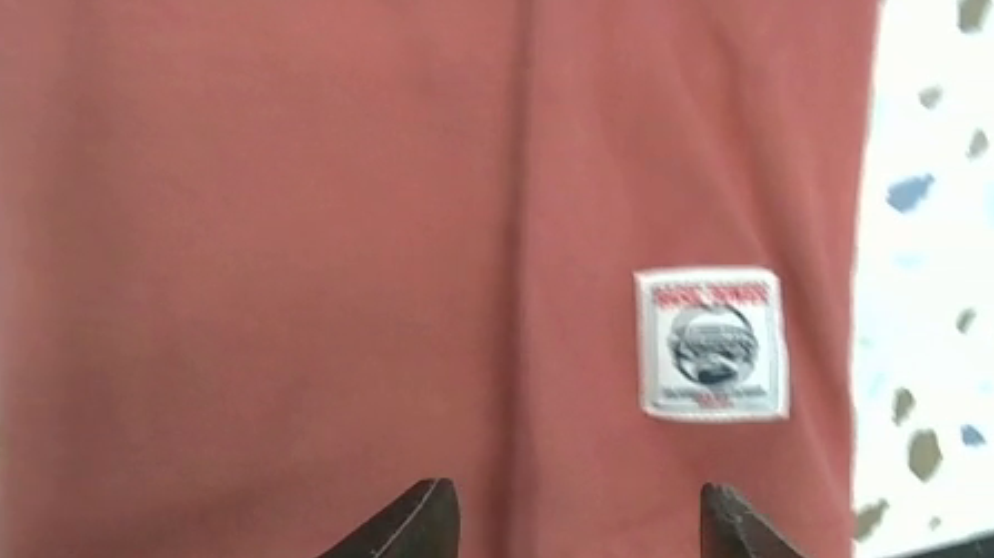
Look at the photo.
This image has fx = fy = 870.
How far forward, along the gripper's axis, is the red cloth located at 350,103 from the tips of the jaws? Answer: 108mm.
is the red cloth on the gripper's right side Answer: No.
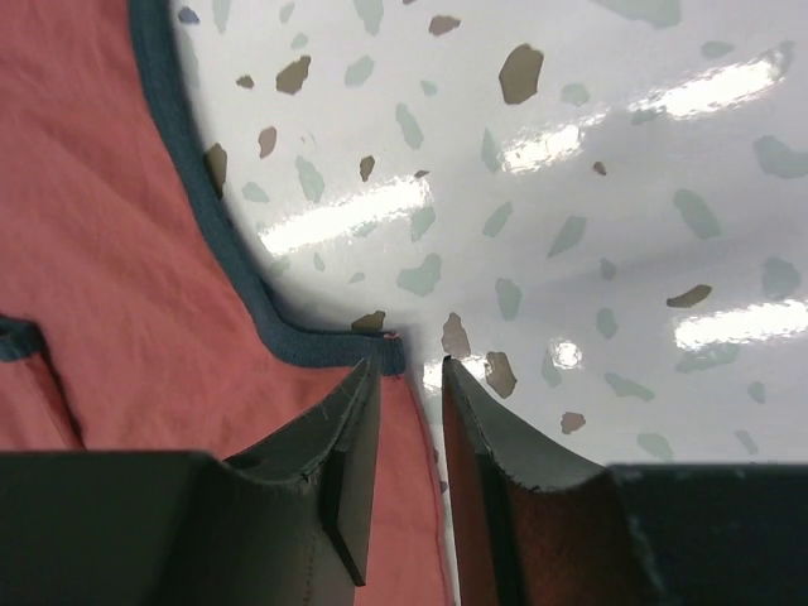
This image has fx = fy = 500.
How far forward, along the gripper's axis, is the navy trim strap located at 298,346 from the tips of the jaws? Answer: 46mm.
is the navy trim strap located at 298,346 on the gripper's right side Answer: No.
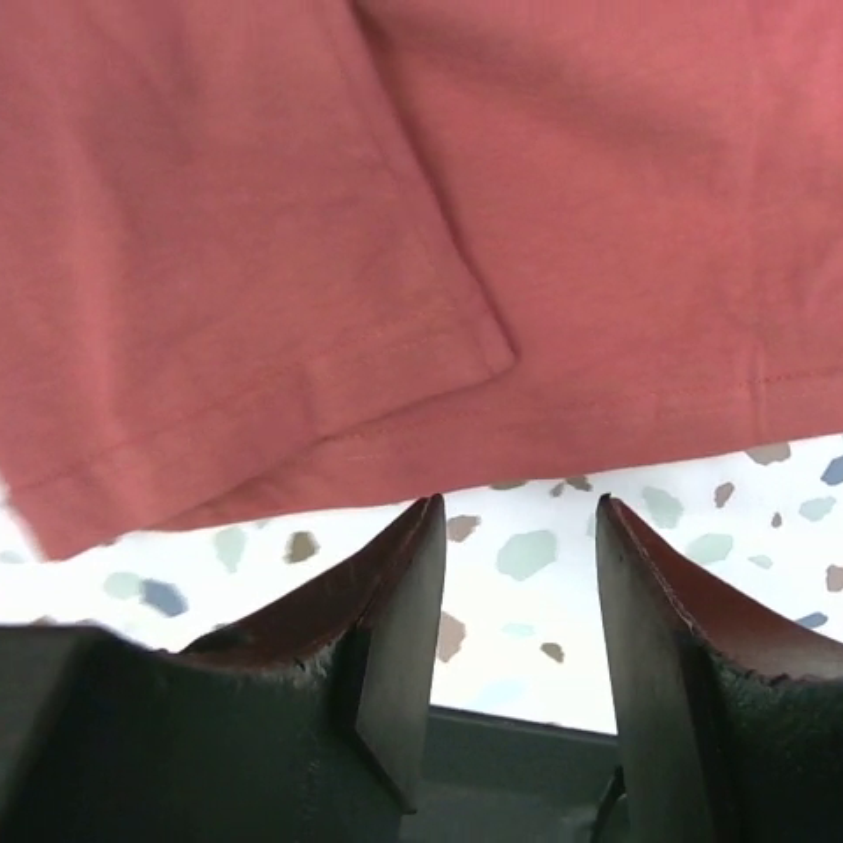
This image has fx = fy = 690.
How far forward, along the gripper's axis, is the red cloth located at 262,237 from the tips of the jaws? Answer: 64mm.
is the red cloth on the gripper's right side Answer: No.
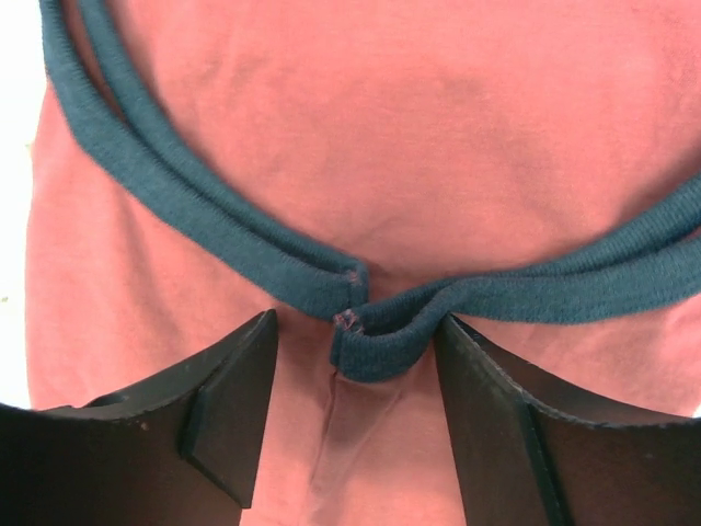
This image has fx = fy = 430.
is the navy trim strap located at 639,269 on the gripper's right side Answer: Yes.
